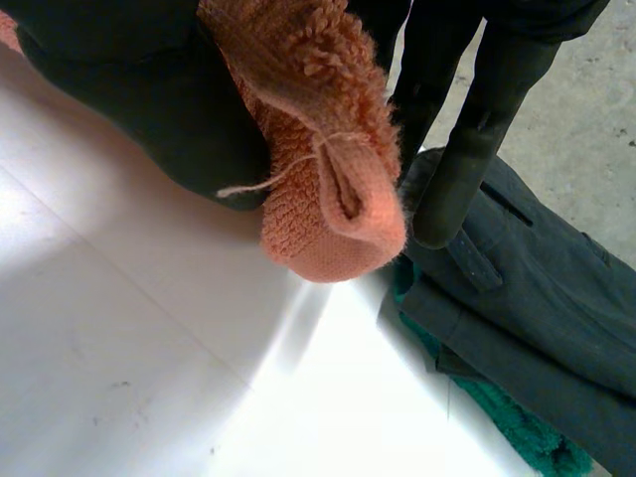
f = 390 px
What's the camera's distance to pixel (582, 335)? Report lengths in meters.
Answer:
0.202 m
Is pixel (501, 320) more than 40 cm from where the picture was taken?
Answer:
nope
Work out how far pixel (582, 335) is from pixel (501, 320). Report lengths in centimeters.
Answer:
4.0 cm
